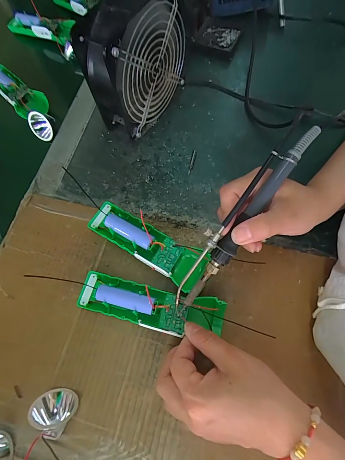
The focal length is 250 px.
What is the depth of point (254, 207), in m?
0.222
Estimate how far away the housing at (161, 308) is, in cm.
27.1
